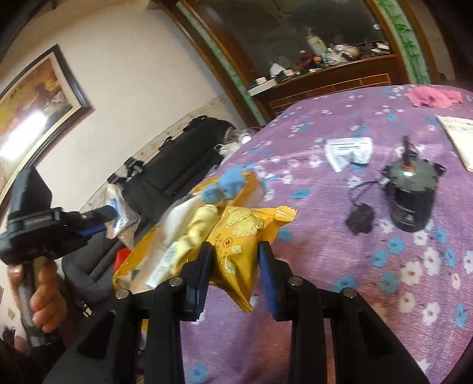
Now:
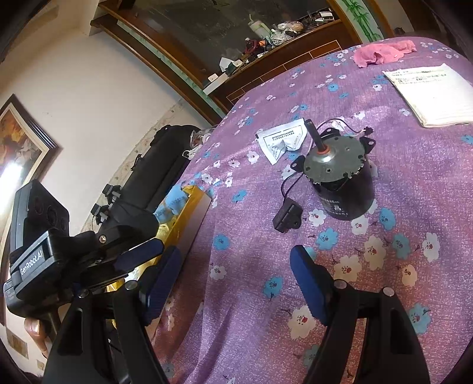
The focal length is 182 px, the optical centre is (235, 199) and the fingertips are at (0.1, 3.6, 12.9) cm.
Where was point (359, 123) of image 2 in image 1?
[419, 154]
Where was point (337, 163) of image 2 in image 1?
[417, 179]
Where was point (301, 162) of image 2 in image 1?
[388, 171]
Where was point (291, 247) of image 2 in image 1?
[362, 249]
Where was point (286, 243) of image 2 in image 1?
[356, 245]
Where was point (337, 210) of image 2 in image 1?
[409, 220]
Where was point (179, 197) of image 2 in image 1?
[236, 180]
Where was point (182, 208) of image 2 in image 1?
[238, 192]
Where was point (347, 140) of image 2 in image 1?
[423, 163]
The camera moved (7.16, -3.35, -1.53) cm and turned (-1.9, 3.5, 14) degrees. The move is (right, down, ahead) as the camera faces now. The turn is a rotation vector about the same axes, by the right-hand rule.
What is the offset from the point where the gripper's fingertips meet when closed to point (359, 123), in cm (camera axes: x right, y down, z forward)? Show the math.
In image 1: (419, 154)
Lens distortion: too large to triangulate
Depth by eye ≈ 18.2 cm
Right of the camera ≈ 16.2 cm
Down from the camera ≈ -9.9 cm
Offset = (right, down, depth) − fingertips = (16.2, -9.9, 18.2) − (0.1, 3.6, 12.9) = (16.1, -13.5, 5.3) cm
Would the fingertips close on that exact spot? no
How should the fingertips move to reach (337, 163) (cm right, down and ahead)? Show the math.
In image 1: (417, 179)
Lens distortion: too large to triangulate
Depth by eye ≈ 12.5 cm
Right of the camera ≈ 8.0 cm
Down from the camera ≈ -2.8 cm
Offset = (right, down, depth) − fingertips = (8.0, -2.8, 12.5) − (0.1, 3.6, 12.9) = (7.9, -6.4, -0.4) cm
Would the fingertips close on that exact spot? no
